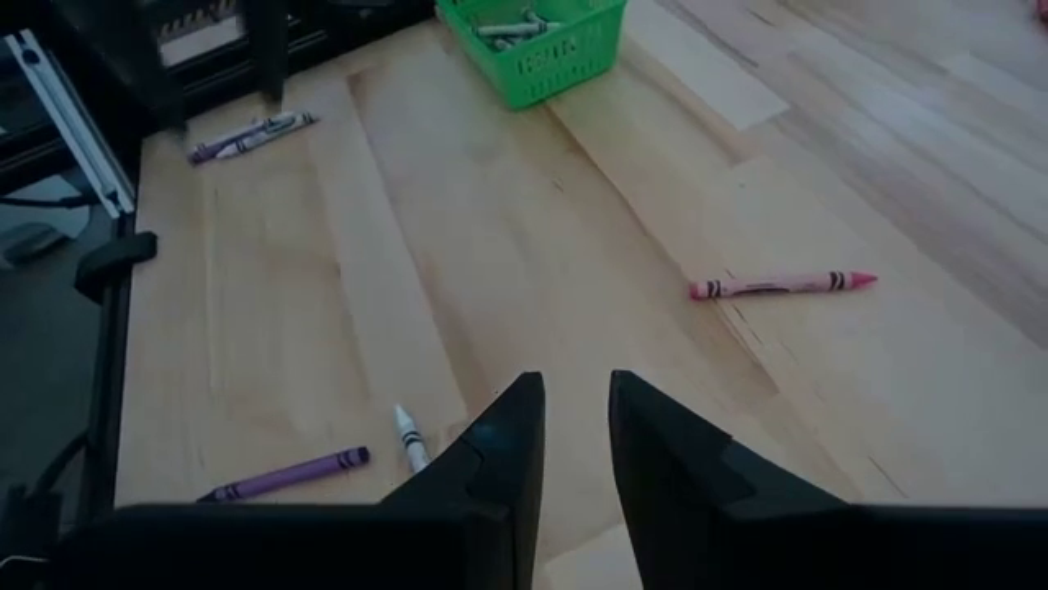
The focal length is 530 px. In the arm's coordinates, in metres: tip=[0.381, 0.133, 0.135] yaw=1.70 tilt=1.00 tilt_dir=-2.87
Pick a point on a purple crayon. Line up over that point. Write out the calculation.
Purple crayon: at (354, 458)
Going straight down, the gripper lands at: (627, 539)
Gap right in the image ≈ -0.132 m
Gap up in the image ≈ 0.041 m
Image right, in the arm's axes = (cos(yaw), sin(yaw)) = (cos(1.70), sin(1.70)) = (-0.129, 0.992)
Image up, in the arm's axes = (-sin(yaw), cos(yaw)) = (-0.992, -0.129)
Move = gap right × image right + gap up × image up = -0.132 × (-0.129, 0.992) + 0.041 × (-0.992, -0.129) = (-0.024, -0.136) m
Target = tip + move = (0.381, 0.133) + (-0.024, -0.136) = (0.357, -0.003) m
Length of the move = √((-0.024)² + (-0.136)²) = 0.138 m
Lined up already (within 0.02 m)? 0.138 ≥ 0.02, so no
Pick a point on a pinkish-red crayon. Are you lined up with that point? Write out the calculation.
Pinkish-red crayon: at (827, 281)
Going straight down, the gripper lands at: (627, 539)
Gap right in the image ≈ 0.115 m
Gap up in the image ≈ 0.118 m
Image right, in the arm's axes = (cos(yaw), sin(yaw)) = (cos(1.70), sin(1.70)) = (-0.129, 0.992)
Image up, in the arm's axes = (-sin(yaw), cos(yaw)) = (-0.992, -0.129)
Move = gap right × image right + gap up × image up = 0.115 × (-0.129, 0.992) + 0.118 × (-0.992, -0.129) = (-0.132, 0.099) m
Target = tip + move = (0.381, 0.133) + (-0.132, 0.099) = (0.249, 0.232) m
Length of the move = √((-0.132)² + 0.099²) = 0.165 m
Lined up (within 0.02 m)? 0.165 ≥ 0.02, so no
